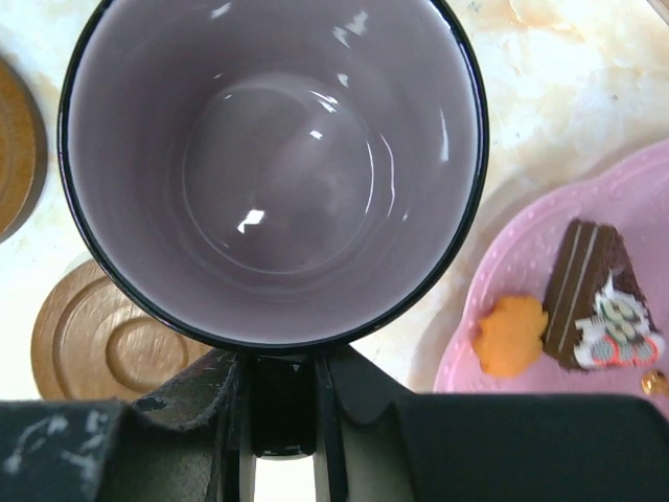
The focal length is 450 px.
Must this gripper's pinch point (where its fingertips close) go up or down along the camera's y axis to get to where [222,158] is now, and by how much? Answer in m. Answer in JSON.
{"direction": "up", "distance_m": 0.050}

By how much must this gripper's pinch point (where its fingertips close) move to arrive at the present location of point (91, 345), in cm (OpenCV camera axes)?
(-10.6, 2.6, 6.7)

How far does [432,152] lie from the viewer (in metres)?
0.116

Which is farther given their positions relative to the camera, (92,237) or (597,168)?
(597,168)

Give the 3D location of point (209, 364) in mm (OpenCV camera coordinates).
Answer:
(-26, 24, 93)

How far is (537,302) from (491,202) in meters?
0.055

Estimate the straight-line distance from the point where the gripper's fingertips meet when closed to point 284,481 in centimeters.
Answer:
14.3

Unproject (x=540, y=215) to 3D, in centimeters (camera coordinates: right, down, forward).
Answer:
(10.0, -1.7, 22.7)

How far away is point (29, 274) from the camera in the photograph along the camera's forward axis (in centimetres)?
21.1

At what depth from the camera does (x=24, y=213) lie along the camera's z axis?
203 millimetres

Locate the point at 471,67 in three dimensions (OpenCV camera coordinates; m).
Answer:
(0.029, -0.039, 0.098)

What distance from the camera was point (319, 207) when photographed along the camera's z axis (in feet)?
0.482

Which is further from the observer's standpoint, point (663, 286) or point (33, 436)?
point (663, 286)

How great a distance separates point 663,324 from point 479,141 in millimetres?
225

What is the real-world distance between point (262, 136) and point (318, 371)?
0.081m

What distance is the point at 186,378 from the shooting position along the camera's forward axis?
0.279 ft

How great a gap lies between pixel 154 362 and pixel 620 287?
8.81 inches

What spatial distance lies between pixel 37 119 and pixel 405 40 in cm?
17.9

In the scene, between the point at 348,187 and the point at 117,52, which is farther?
the point at 348,187

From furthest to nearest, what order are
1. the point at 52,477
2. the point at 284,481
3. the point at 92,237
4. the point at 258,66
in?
the point at 284,481, the point at 258,66, the point at 92,237, the point at 52,477

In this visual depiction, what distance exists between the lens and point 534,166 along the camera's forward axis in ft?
0.789

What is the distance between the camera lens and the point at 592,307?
0.705ft

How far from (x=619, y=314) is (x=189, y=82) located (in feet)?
0.664

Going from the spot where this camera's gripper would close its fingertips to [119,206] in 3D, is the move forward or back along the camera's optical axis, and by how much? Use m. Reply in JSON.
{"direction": "back", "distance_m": 0.045}

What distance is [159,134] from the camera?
12.1 centimetres

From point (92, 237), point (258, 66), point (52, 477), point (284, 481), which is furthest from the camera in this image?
point (284, 481)

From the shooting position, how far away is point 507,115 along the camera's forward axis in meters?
0.235
